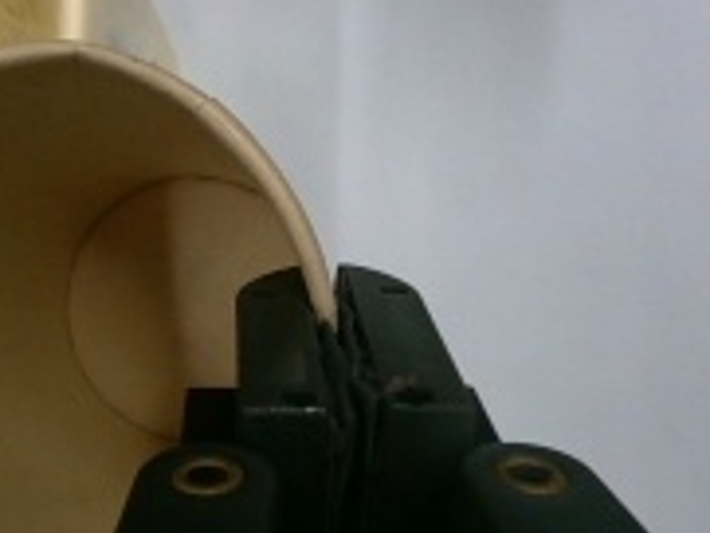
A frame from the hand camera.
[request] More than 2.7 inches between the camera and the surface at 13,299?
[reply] yes
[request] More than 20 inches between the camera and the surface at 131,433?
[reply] no
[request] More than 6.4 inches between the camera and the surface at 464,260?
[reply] yes
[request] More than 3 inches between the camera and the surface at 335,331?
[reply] yes
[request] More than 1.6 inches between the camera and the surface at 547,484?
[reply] yes
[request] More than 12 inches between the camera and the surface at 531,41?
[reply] yes
